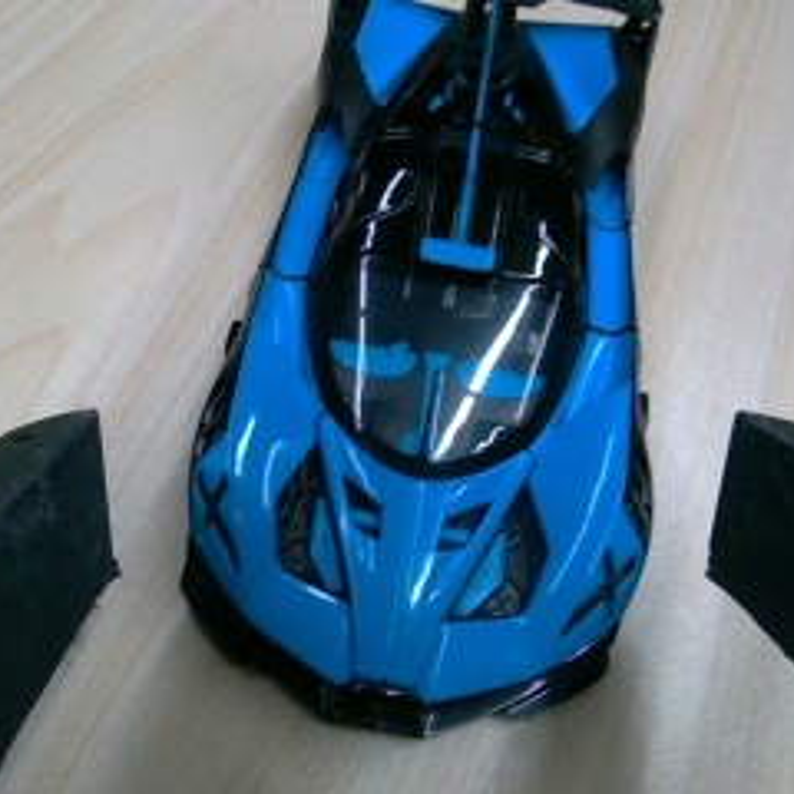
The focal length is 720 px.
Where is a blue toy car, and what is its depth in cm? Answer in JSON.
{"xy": [418, 547], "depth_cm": 10.0}
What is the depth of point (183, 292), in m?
0.147
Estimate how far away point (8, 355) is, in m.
0.138
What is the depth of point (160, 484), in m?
0.127
